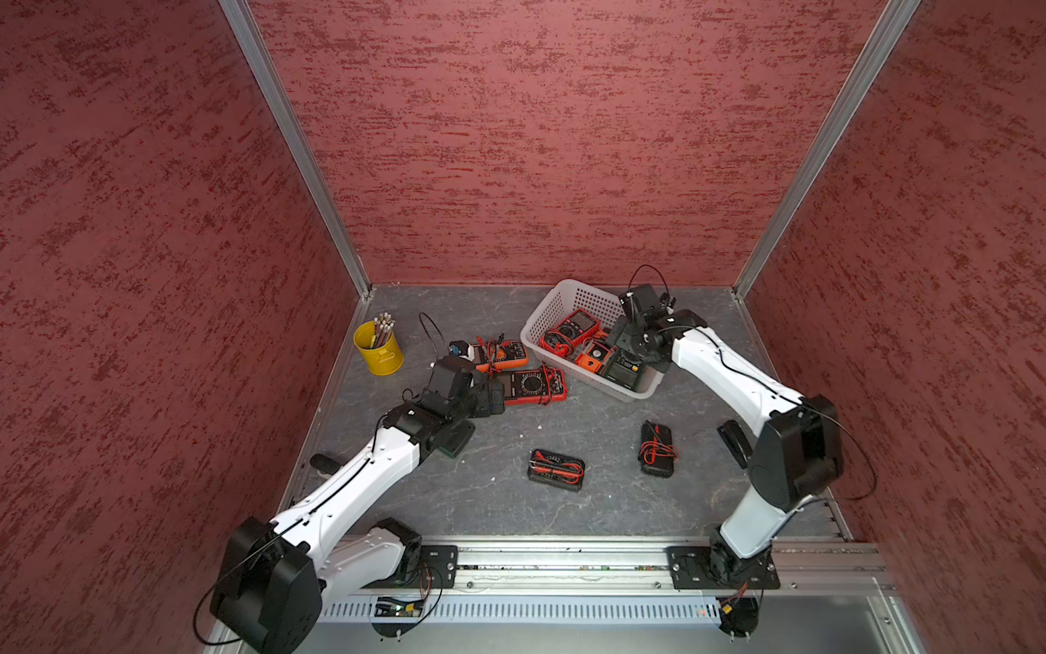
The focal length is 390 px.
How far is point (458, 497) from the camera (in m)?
0.840
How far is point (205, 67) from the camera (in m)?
0.671
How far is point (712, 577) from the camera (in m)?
0.733
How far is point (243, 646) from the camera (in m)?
0.684
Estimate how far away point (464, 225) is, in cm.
109.6
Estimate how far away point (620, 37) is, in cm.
75.2
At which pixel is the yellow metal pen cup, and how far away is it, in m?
(386, 359), 0.972 m
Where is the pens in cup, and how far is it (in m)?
(384, 322), 0.912 m
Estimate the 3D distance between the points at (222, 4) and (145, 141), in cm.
33.1
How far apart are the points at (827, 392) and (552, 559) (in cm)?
72.1
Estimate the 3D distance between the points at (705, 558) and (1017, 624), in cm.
40.6
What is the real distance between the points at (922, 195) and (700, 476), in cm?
66.9
